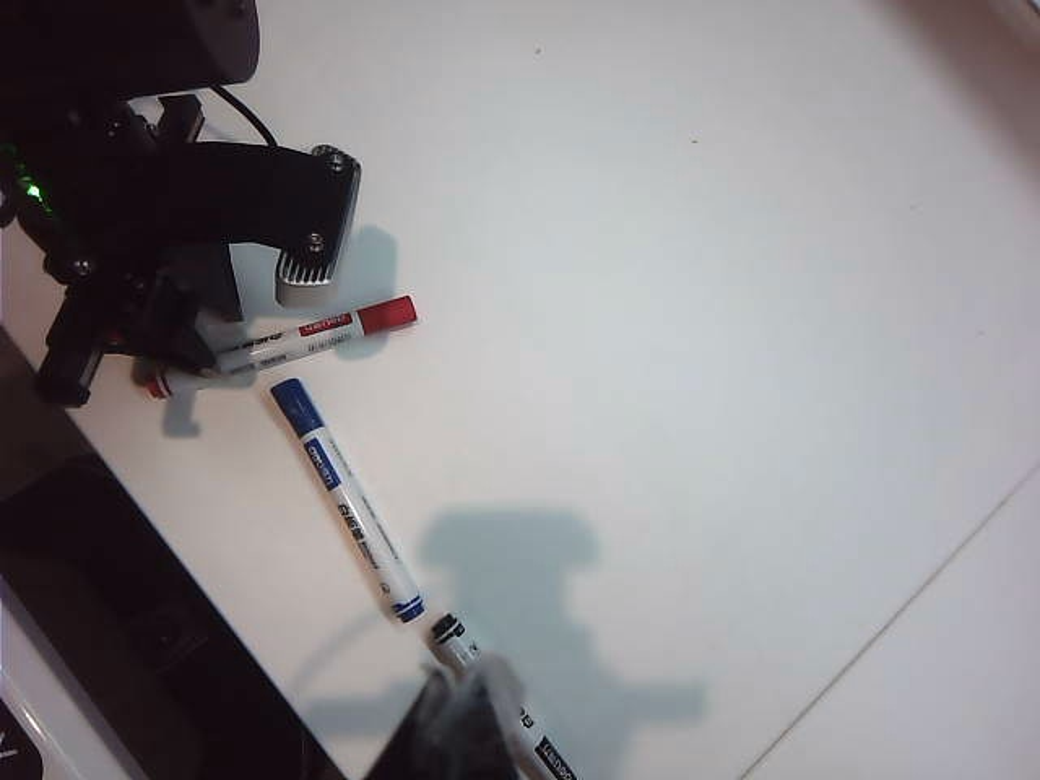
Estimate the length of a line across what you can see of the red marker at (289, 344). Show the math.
Physical span ≈ 14.5 cm
Endpoints: (147, 388), (413, 307)
Apparent span = √((413 − 147)² + (388 − 307)²) = 278 px
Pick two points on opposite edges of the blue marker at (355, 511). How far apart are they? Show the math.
Physical span ≈ 14.2 cm
Endpoints: (283, 382), (414, 616)
Apparent span = √((414 − 283)² + (616 − 382)²) = 268 px
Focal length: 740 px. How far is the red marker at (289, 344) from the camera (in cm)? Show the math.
Depth = focal length × physical span / apparent span = 740 × 14.5 / 278 = 38.6 cm
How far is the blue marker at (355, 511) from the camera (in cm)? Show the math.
Depth = focal length × physical span / apparent span = 740 × 14.2 / 268 = 39.2 cm
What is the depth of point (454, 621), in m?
0.394
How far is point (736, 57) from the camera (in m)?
0.508
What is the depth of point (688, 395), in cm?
45.3
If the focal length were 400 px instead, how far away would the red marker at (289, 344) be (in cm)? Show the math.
Depth = focal length × physical span / apparent span = 400 × 14.5 / 278 = 20.9 cm
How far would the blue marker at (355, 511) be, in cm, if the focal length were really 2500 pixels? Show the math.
Depth = focal length × physical span / apparent span = 2500 × 14.2 / 268 = 132.5 cm
